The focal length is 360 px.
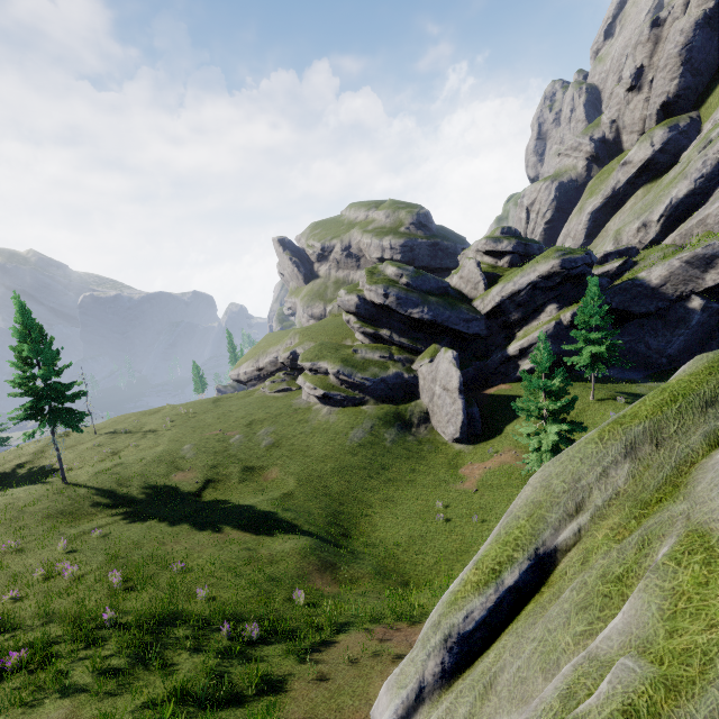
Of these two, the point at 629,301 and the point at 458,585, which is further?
the point at 629,301

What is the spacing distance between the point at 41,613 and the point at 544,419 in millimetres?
27152

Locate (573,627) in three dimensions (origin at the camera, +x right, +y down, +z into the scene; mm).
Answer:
(2163, 2708, 3633)

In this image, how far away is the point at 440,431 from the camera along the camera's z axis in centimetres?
3647

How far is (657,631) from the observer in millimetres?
2980

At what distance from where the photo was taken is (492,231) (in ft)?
158

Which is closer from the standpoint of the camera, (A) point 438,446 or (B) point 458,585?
(B) point 458,585

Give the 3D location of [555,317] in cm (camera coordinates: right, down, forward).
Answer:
(1963, -422, 3600)

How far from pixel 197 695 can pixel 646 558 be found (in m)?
13.0

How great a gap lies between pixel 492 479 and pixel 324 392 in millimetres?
20166

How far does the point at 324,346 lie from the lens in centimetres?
4653

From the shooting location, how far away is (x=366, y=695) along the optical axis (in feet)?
34.8

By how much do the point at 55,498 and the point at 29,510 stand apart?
5.56ft

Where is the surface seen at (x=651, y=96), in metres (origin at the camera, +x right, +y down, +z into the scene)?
(48.61, -43.92, 59.94)

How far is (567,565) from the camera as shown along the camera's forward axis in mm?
4250

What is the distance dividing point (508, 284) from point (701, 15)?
199ft

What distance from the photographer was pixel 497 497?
84.7 feet

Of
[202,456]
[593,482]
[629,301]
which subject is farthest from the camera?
[629,301]

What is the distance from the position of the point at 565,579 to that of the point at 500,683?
1.32 m

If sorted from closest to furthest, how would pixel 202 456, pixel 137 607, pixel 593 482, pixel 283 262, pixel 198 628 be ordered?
pixel 593 482
pixel 198 628
pixel 137 607
pixel 202 456
pixel 283 262

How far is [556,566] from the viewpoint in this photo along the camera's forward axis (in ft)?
14.5

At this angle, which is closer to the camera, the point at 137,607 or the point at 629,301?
the point at 137,607

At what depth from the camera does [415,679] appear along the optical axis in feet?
14.6
